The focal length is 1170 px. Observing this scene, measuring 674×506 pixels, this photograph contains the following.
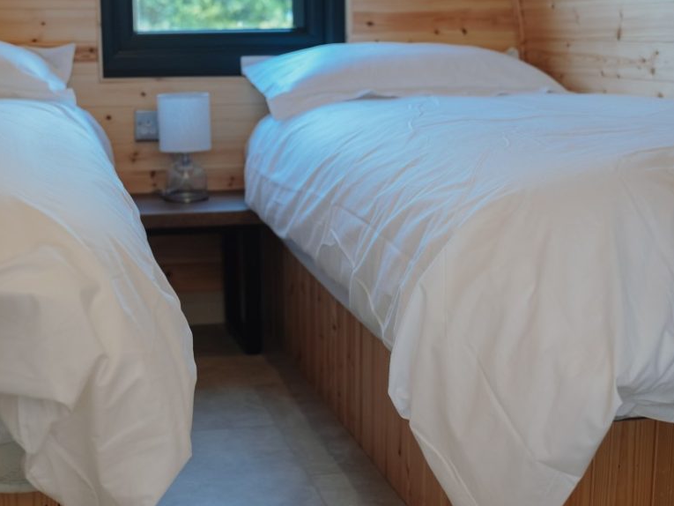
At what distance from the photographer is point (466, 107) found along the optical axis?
107 inches

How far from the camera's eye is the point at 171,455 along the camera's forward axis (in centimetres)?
137

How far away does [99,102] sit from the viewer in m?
3.49

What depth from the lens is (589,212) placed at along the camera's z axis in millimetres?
1595

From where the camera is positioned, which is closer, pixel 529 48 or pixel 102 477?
pixel 102 477

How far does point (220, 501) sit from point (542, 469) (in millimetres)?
943

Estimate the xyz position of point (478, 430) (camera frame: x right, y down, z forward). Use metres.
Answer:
(0.19, 0.24, 1.55)

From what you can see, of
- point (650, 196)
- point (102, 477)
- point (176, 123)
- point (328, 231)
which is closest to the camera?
point (102, 477)

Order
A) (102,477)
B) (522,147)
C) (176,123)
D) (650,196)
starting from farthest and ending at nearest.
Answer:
(176,123) > (522,147) > (650,196) > (102,477)

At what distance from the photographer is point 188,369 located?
1.46 meters

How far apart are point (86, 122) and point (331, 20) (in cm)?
98

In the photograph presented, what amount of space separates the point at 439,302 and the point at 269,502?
2.71 feet

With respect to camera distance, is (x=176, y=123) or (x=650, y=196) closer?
(x=650, y=196)

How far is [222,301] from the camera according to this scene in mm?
3697

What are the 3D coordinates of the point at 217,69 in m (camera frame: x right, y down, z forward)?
(-0.37, -0.56, 3.57)

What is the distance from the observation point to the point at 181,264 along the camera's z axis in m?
3.65

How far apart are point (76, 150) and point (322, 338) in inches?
37.5

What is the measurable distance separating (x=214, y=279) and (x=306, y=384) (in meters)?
0.74

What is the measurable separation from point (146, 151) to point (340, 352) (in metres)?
1.17

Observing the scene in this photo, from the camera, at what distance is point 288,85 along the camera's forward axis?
127 inches

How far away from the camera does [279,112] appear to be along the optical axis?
125 inches

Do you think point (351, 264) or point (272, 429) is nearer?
point (351, 264)

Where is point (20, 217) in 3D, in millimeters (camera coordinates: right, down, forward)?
(-377, -43, 1389)
